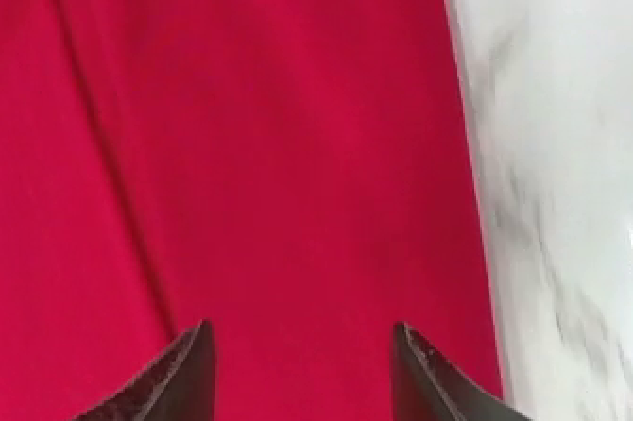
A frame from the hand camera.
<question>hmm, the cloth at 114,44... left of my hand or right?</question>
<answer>Left</answer>
